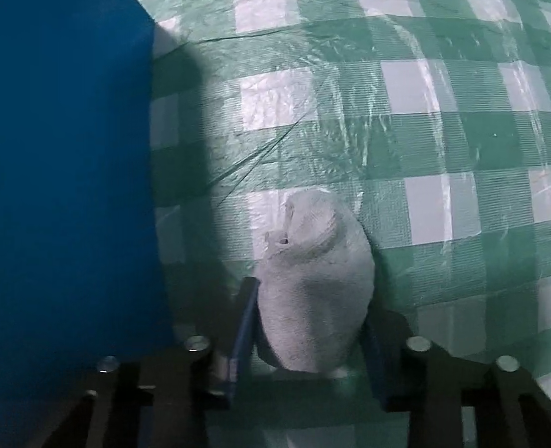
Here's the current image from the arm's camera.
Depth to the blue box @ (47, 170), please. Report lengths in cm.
7.7 centimeters

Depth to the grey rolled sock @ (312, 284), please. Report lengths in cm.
9.4 centimeters

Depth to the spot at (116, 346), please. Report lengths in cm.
9.8 centimeters

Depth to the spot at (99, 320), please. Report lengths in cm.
9.2 centimeters

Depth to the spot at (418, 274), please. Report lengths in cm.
12.4 centimeters

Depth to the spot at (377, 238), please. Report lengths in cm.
12.8 centimeters

